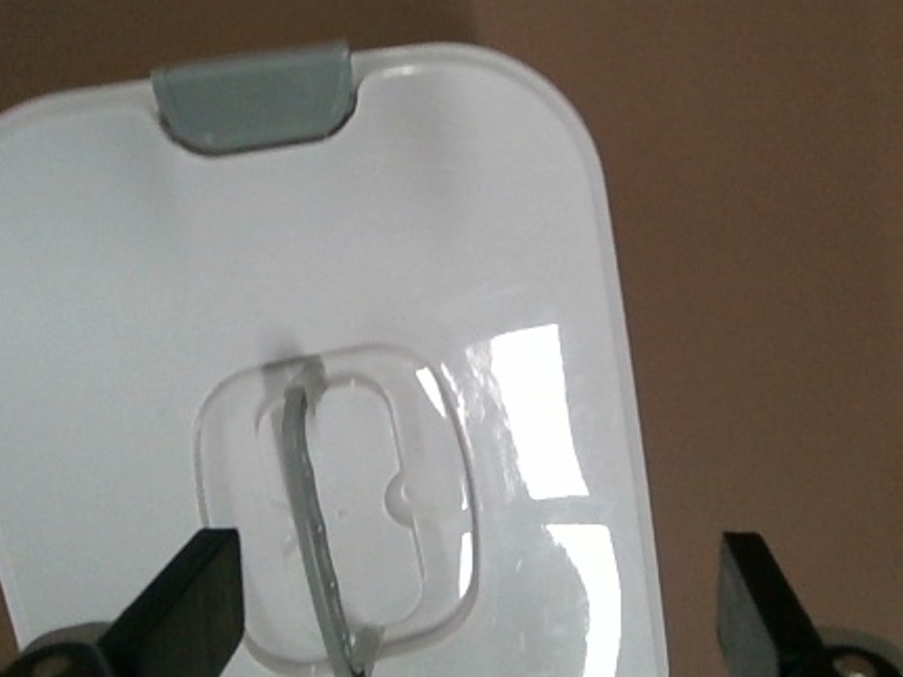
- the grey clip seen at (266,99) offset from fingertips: Left: 8 cm, then up: 11 cm, then forward: 11 cm.
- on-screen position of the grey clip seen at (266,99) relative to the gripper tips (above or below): Above.
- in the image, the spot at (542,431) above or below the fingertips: Above.
